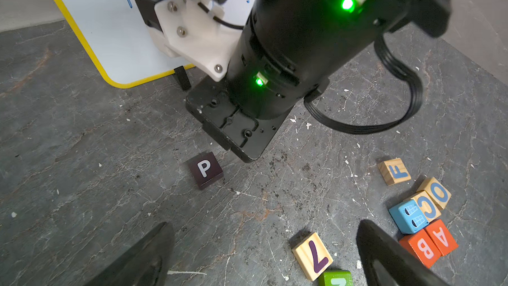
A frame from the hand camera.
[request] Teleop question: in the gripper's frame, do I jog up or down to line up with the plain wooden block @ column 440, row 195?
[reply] down
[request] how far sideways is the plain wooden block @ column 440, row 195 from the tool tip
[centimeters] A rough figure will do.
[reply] right 23 centimeters
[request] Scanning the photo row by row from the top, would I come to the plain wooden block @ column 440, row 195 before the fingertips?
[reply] yes
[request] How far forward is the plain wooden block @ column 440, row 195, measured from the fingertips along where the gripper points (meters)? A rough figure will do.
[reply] 0.12 meters
